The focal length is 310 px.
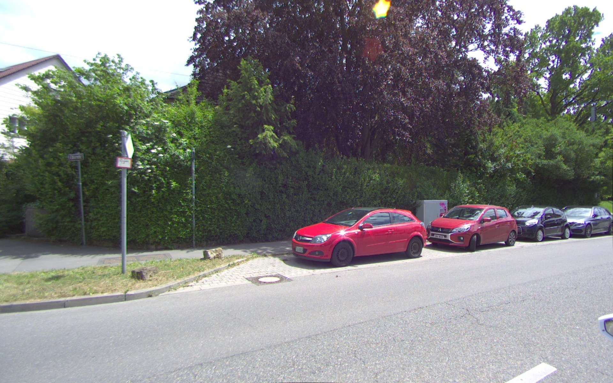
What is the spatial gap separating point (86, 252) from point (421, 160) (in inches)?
694

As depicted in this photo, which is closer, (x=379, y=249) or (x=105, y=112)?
(x=379, y=249)

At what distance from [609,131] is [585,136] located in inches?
122

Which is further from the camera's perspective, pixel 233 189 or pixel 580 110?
pixel 580 110

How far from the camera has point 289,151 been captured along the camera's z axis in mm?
12350

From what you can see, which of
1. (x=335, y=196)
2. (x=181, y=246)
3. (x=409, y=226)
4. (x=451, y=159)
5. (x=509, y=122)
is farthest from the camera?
(x=509, y=122)

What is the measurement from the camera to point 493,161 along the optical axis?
18467 millimetres

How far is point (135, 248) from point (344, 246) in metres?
6.21

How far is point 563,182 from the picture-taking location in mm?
22475

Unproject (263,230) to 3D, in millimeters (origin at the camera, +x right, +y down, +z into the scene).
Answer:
(-1641, 1283, 11299)

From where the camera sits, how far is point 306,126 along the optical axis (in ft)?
40.8

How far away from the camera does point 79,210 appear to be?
995 centimetres

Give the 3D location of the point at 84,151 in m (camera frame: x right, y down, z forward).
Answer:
(-7.22, -1.29, 10.09)

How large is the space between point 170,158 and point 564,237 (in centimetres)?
1582

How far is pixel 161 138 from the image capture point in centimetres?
995

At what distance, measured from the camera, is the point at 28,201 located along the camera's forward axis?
11.1 m

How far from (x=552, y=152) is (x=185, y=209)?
897 inches

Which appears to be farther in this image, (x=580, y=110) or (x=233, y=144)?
(x=580, y=110)

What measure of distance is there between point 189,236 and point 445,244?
8828 mm

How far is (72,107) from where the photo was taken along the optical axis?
11495mm

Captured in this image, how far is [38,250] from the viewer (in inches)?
345

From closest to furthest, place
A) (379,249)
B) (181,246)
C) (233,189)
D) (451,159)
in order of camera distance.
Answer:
(379,249)
(181,246)
(233,189)
(451,159)

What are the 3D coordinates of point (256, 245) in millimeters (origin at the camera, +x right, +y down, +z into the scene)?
(-1687, 1601, 10159)
